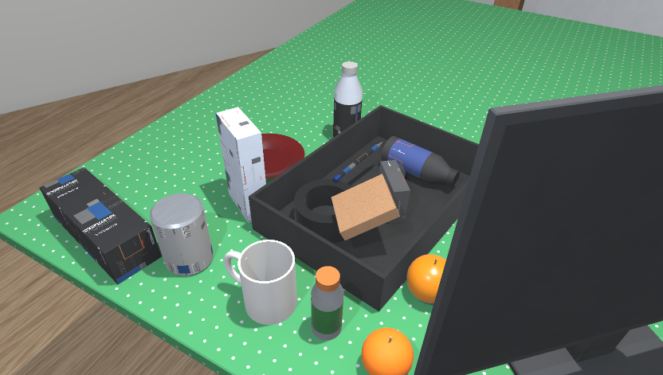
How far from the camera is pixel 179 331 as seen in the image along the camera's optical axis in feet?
2.035

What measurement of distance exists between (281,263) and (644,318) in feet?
1.492

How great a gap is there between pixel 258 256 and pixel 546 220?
406 mm

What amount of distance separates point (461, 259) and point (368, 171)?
557 mm

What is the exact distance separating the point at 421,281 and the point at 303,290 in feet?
0.580

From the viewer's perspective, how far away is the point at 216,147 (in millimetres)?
952

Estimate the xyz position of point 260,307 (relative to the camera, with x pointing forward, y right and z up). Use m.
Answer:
(0.606, -0.095, -0.162)

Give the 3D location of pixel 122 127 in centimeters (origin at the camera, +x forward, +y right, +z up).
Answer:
(267.3, -123.7, 35.3)

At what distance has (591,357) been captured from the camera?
590mm

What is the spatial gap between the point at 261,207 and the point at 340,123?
0.967ft

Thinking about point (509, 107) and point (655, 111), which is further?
point (655, 111)

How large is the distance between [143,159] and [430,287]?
2.050 feet

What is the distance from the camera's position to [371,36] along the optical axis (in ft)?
4.695

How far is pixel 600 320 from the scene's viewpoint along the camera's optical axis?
0.494 m

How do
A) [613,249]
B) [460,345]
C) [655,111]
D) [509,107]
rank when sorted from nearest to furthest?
1. [509,107]
2. [655,111]
3. [613,249]
4. [460,345]

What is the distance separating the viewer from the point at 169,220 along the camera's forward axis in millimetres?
630

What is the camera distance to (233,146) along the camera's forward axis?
2.290ft

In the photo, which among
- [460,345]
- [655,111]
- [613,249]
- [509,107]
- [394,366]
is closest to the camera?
[509,107]

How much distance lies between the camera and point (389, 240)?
0.755 meters

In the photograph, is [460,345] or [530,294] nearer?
[530,294]

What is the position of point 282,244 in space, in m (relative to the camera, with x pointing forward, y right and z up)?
(0.623, -0.068, -0.079)

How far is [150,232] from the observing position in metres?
0.680

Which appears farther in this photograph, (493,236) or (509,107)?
(493,236)
